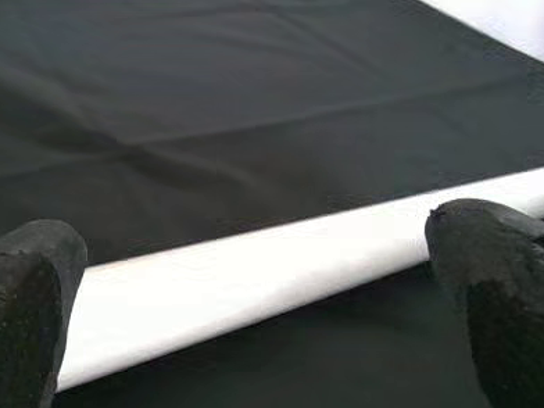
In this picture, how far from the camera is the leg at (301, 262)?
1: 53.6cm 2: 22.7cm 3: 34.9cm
2: 22.7cm
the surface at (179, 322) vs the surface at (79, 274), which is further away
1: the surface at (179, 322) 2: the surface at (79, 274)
1: the surface at (179, 322)
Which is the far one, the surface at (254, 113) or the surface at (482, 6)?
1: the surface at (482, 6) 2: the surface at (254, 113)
1: the surface at (482, 6)
